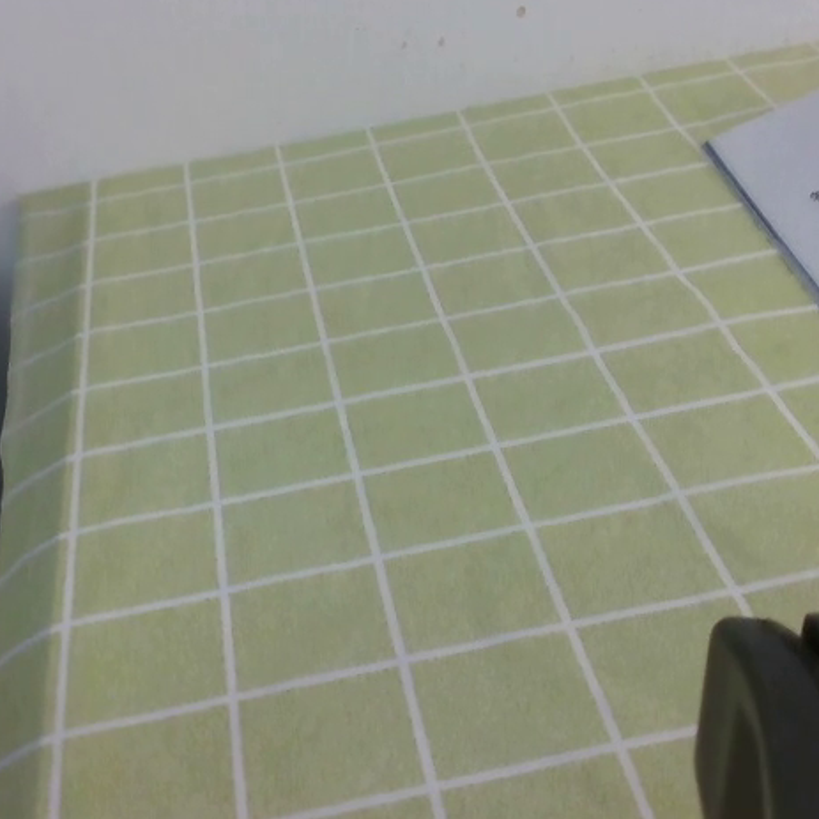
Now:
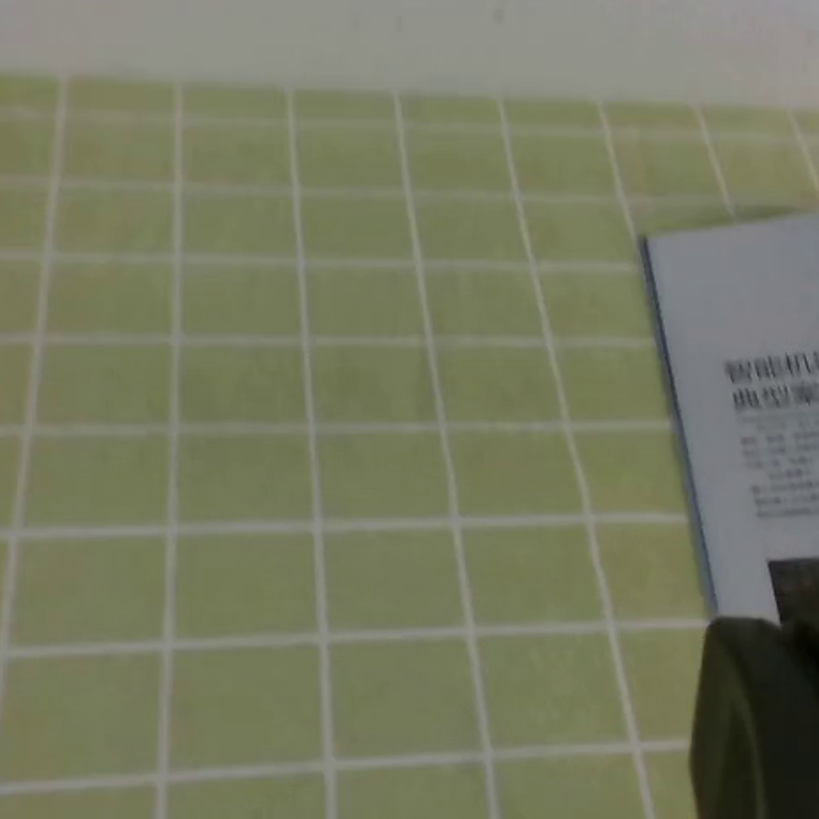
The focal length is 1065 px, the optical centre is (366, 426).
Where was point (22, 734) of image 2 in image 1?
[245, 552]
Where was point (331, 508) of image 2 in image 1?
[475, 363]
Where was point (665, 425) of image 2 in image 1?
[771, 251]
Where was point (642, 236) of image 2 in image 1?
[703, 142]
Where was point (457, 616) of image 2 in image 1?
[615, 410]
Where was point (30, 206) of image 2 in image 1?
[176, 239]
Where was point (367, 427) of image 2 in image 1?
[493, 307]
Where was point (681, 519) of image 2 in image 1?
[811, 308]
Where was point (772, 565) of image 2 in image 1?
out of view
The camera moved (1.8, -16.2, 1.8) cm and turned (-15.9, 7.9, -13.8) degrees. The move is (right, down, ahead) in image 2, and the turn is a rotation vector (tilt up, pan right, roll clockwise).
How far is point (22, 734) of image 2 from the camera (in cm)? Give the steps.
Match in image 1: (245, 552)
Lens distortion: small
Without the rotation = (245, 552) rotated by (15.9, -7.9, 13.8) degrees = (100, 204)
Disparity in y = 204 - 734 = -530 px
Pixels from centre = 204 - 426 = -222 px
Depth = (focal length * move down - pixels from centre * move ahead) / disparity = (1065 * (-16.2) - (-222) * 1.8) / (-530) = (-17253 - (-399.6)) / (-530) = -16853.4 / (-530) = 31.8 cm
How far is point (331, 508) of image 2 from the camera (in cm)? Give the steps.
Match in image 1: (475, 363)
Lens distortion: small
Without the rotation = (475, 363) rotated by (15.9, -7.9, 13.8) degrees = (379, 69)
Disparity in y = 69 - 508 = -439 px
Pixels from centre = 69 - 426 = -357 px
Depth = (focal length * move down - pixels from centre * move ahead) / disparity = (1065 * (-16.2) - (-357) * 1.8) / (-439) = (-17253 - (-642.6)) / (-439) = -16610.4 / (-439) = 37.8 cm
